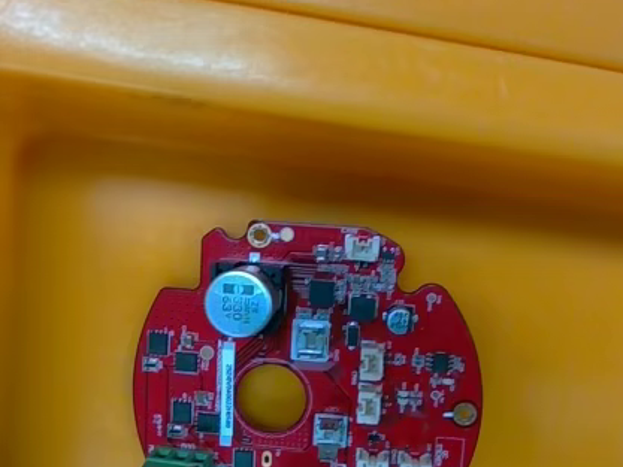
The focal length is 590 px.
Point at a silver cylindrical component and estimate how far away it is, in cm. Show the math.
Pixel: (247, 300)
Edge pixels: (215, 328), (265, 277)
Size in the image = sqrt((265 - 215)^2 + (328 - 277)^2) = 71 px
Real size: about 1.7 cm
Depth = focal length * real size / size in the image = 590 * 1.7 / 71 = 14.1 cm
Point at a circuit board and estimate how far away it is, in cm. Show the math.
Pixel: (395, 403)
Edge pixels: (135, 386), (480, 413)
Size in the image = sqrt((480 - 135)^2 + (413 - 386)^2) = 346 px
Real size: about 9.1 cm
Depth = focal length * real size / size in the image = 590 * 9.1 / 346 = 15.5 cm
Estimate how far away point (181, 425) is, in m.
0.16
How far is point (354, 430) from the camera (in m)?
0.15
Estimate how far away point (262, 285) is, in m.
0.13
